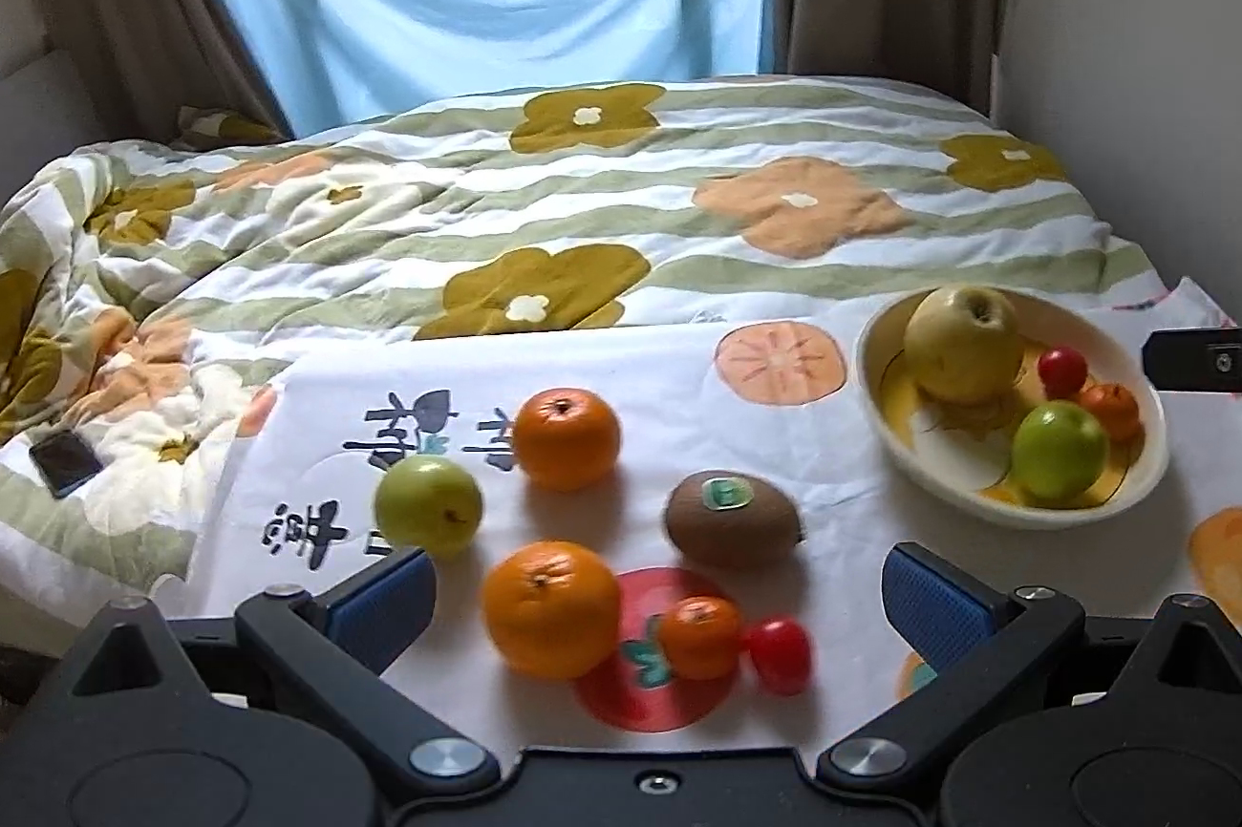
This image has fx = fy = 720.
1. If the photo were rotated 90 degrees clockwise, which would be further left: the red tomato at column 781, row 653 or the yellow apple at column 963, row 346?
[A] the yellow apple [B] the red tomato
B
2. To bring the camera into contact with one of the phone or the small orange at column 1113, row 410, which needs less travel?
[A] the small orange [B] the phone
A
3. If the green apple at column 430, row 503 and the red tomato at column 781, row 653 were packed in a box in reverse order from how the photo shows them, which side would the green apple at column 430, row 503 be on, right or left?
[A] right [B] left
A
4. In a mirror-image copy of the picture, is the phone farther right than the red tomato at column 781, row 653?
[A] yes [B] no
A
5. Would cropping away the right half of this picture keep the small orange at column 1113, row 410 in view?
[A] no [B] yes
A
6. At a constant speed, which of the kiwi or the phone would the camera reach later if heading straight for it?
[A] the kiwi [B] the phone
B
